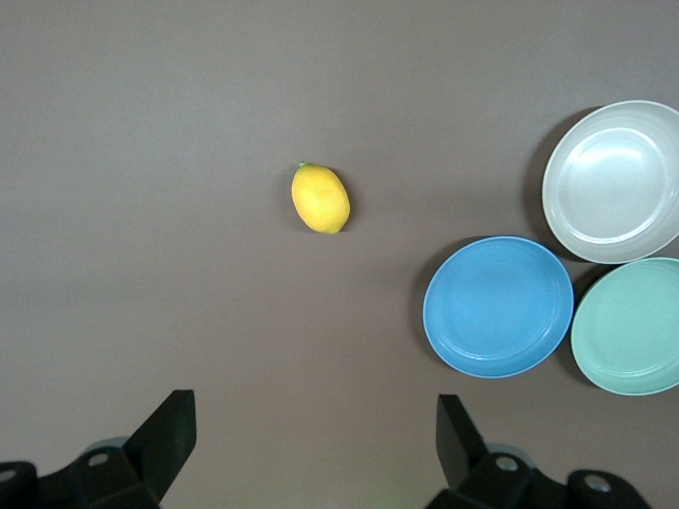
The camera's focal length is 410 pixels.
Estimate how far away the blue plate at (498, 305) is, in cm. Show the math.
True size ≈ 19.4 cm
Opposite edges: (423, 307), (573, 307)
Apparent size = 573 − 423 = 150 px
Distance = focal length × true size / apparent size = 410 × 19.4 / 150 = 53.0 cm
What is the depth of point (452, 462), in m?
0.129
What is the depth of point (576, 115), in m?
0.505
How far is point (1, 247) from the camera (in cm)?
55.0
